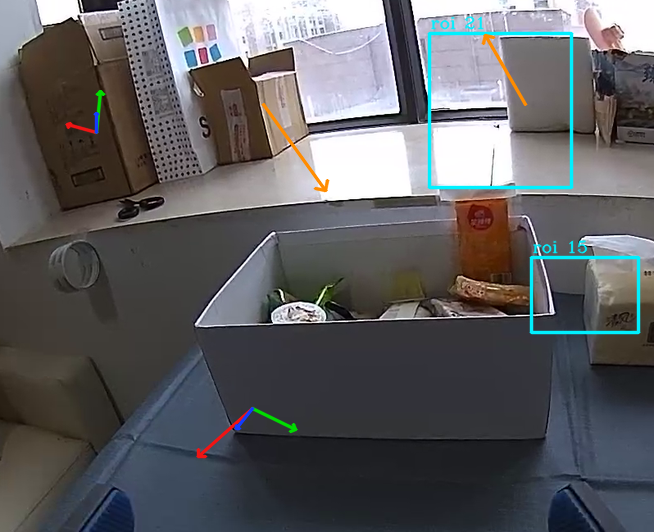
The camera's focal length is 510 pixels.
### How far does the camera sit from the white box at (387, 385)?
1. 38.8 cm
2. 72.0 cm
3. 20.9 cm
1. 38.8 cm

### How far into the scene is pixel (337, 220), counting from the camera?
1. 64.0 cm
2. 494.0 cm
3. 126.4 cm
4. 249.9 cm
1. 64.0 cm

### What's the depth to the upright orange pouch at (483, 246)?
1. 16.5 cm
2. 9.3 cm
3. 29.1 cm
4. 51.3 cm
4. 51.3 cm

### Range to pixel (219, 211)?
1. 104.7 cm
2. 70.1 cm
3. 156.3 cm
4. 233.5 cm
2. 70.1 cm

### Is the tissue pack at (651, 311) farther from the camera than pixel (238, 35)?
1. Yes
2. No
2. No

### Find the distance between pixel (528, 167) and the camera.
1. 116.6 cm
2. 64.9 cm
2. 64.9 cm

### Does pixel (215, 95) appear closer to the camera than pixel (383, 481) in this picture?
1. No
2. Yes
1. No

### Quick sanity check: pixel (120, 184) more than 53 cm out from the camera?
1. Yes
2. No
1. Yes

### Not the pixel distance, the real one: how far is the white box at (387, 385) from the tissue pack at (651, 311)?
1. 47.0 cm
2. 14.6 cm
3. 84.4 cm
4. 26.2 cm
4. 26.2 cm

